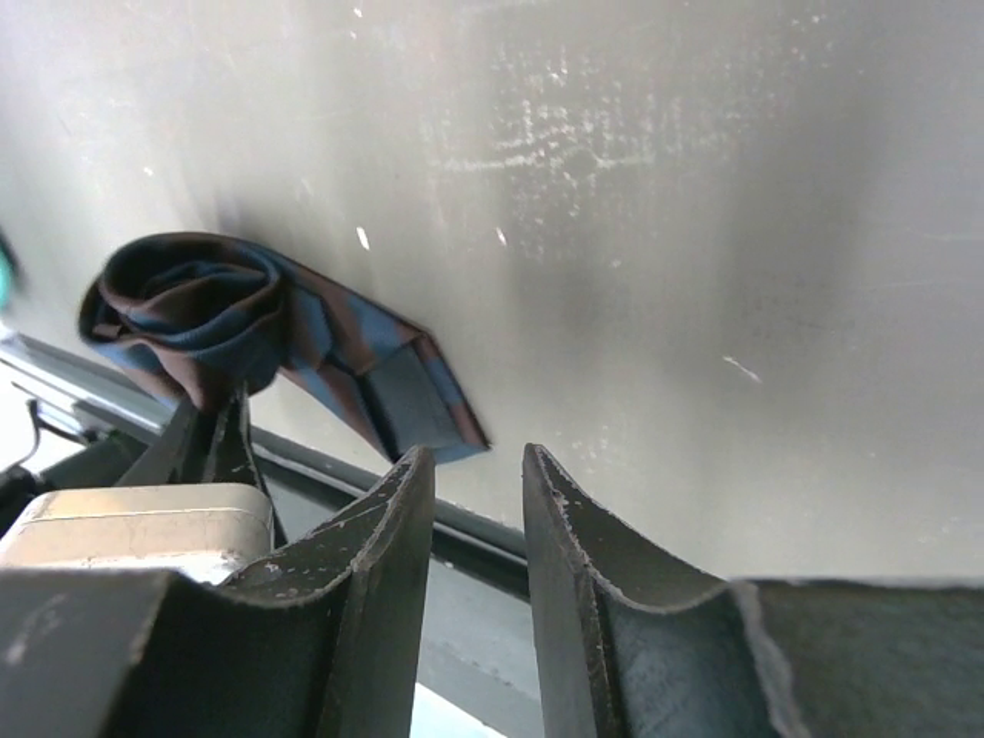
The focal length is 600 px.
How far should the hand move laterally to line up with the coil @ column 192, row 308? left 10.7 cm
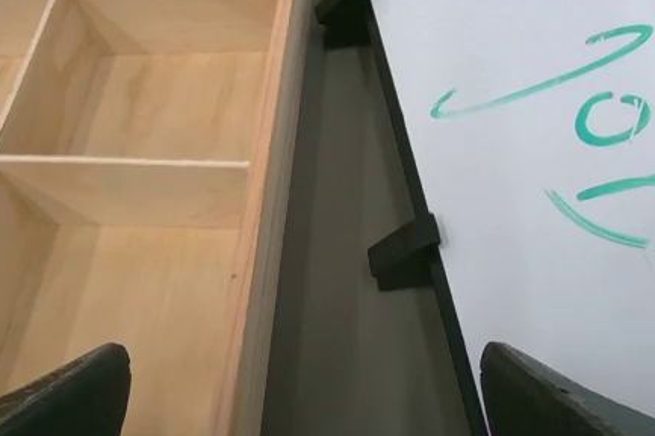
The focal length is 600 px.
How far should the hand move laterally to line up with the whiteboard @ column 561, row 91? right 8.8 cm
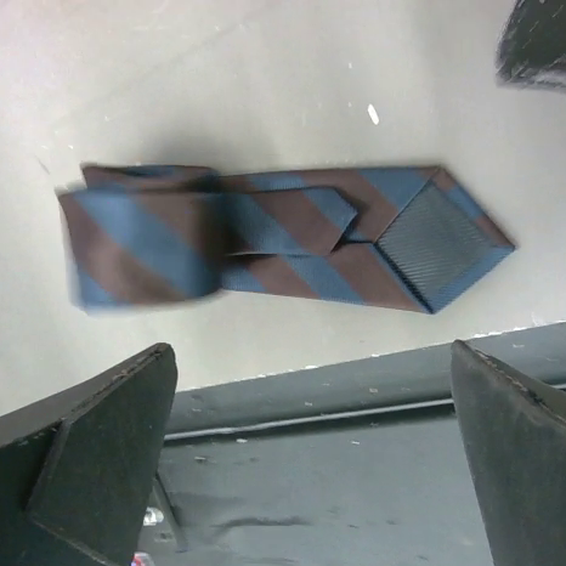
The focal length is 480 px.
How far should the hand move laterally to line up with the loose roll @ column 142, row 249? left 7.6 cm
